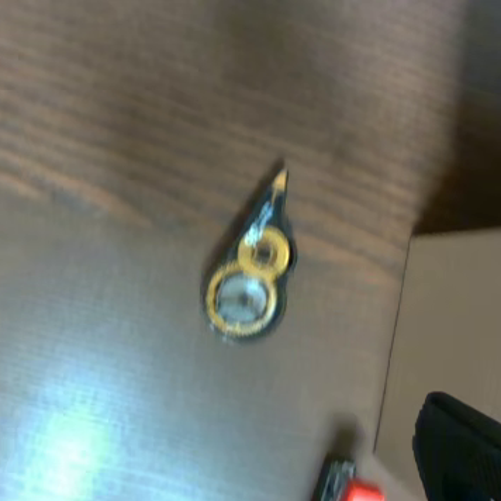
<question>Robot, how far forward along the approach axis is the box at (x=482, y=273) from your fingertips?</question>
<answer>Roughly 0.11 m ahead of the tips.</answer>
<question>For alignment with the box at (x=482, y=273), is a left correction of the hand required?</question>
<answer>no</answer>
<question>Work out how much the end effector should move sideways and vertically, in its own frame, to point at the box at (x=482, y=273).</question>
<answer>Move 0.13 m right and 0.03 m down.</answer>
